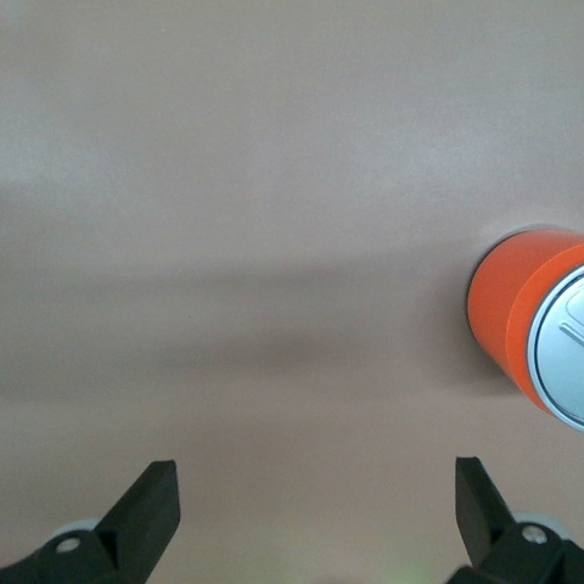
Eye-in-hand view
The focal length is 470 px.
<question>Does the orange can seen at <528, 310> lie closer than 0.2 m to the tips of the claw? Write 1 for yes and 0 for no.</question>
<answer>0</answer>
